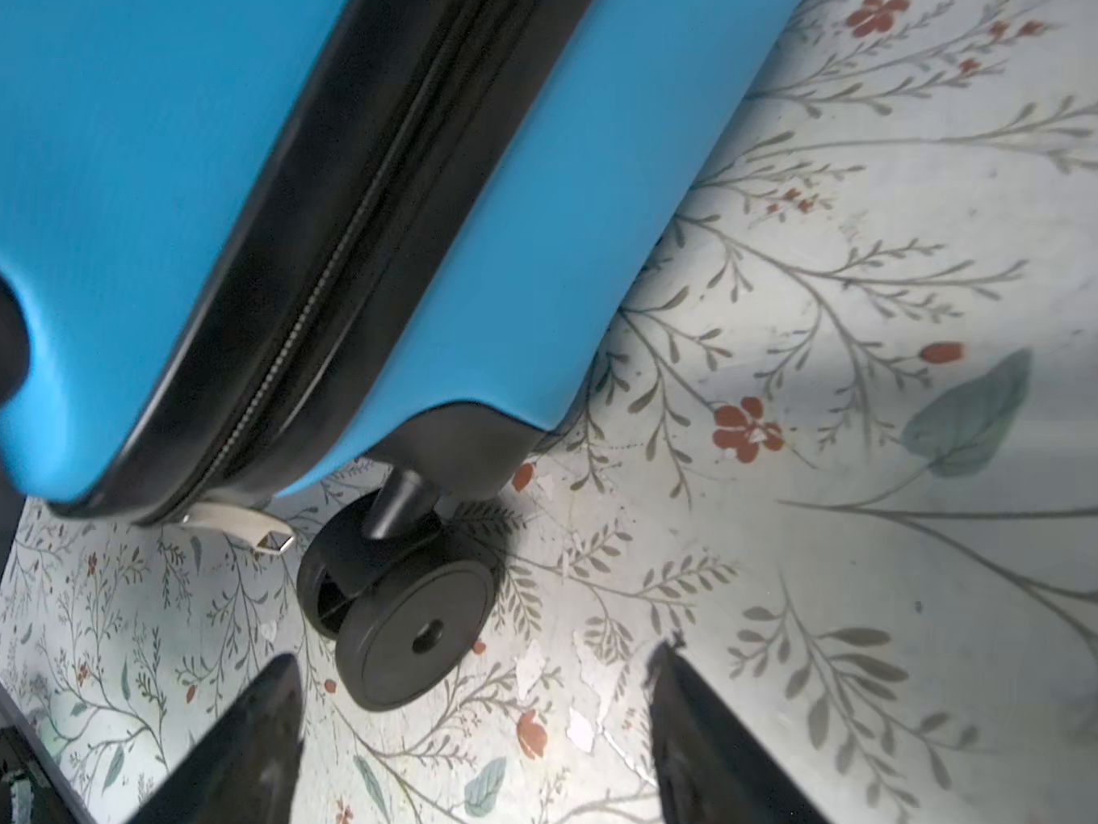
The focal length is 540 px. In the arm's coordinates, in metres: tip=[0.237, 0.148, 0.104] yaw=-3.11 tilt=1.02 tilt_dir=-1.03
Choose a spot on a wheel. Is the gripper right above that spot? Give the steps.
Wheel: at (412, 624)
Where the gripper would land: (662, 650)
Offset right in the image ≈ -0.062 m
Offset up in the image ≈ 0.007 m
Image right, in the arm's axes = (cos(yaw), sin(yaw)) = (cos(-3.11), sin(-3.11)) = (-1.000, -0.032)
Image up, in the arm's axes = (-sin(yaw), cos(yaw)) = (0.032, -1.000)
Move = offset right · image right + offset up · image up = -0.062 · (-1.000, -0.032) + 0.007 · (0.032, -1.000) = (0.062, -0.005) m
Target = tip + move = (0.237, 0.148) + (0.062, -0.005) = (0.299, 0.143) m
Length of the move = √(0.062² + (-0.005)²) = 0.062 m
Lined up (within 0.02 m)? 0.062 ≥ 0.02, so no
